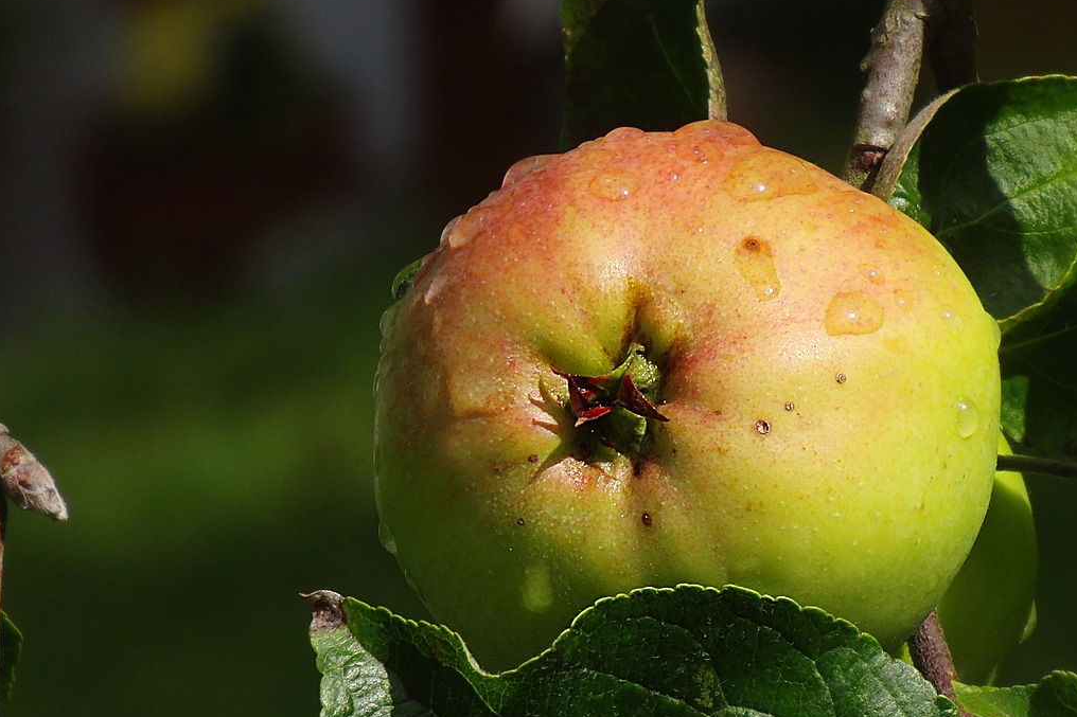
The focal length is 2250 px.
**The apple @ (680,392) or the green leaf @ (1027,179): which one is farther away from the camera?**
green leaf

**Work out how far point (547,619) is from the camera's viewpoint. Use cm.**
24

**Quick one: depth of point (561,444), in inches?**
10

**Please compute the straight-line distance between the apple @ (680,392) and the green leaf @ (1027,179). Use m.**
0.07

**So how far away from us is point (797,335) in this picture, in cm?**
24

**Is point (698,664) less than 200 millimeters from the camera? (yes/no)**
no

